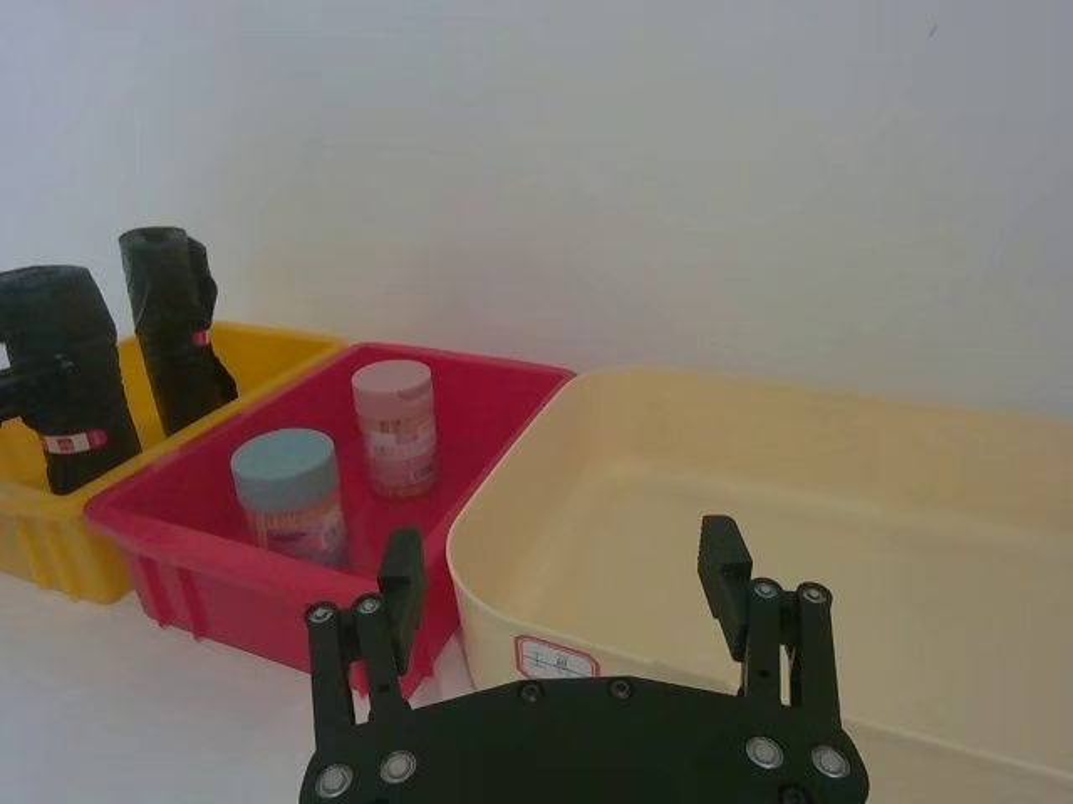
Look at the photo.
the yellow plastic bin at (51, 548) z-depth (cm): 33.1
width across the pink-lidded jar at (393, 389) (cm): 4.4
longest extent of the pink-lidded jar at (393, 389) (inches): 3.5
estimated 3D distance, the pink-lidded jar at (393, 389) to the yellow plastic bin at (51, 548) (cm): 19.2
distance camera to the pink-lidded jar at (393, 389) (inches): 15.6
